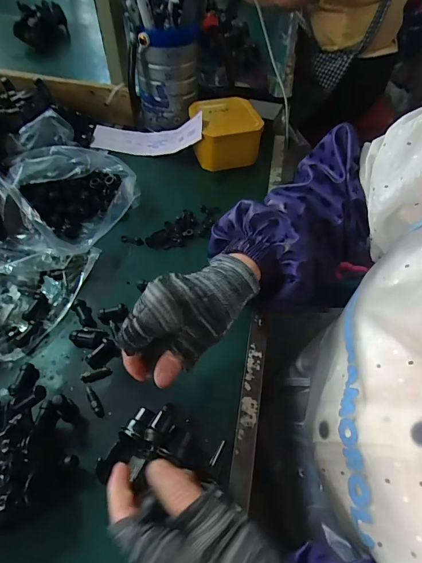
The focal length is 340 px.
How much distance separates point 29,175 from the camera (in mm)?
409

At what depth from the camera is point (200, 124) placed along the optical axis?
0.507 meters

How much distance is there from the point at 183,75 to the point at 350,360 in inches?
19.60

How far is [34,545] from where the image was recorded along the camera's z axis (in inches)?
10.78

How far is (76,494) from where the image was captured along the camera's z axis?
0.963ft

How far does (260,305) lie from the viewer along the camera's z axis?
331 mm

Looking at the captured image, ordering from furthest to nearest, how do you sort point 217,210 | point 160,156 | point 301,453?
point 160,156
point 217,210
point 301,453

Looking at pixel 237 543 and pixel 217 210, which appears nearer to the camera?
pixel 237 543

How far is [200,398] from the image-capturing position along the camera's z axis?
0.345 meters

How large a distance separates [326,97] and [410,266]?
944mm

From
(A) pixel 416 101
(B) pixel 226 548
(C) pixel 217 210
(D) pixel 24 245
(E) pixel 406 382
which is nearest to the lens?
(B) pixel 226 548

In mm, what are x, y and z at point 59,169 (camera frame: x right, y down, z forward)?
(-213, -156, 483)

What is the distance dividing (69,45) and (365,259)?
1.059 meters

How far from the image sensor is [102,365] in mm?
355

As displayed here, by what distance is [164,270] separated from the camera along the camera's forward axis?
0.429 m

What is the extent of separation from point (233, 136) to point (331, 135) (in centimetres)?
20.5

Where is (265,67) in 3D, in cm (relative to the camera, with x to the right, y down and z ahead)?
(12.5, -49.2, 79.4)

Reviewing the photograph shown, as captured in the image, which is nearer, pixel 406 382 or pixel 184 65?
pixel 406 382

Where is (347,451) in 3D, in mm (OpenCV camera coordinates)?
(92, 115, 233)

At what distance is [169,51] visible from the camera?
50.8 centimetres

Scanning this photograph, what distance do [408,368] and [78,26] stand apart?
1167 mm

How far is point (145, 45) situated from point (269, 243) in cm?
39.1

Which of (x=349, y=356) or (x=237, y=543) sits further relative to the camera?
(x=349, y=356)
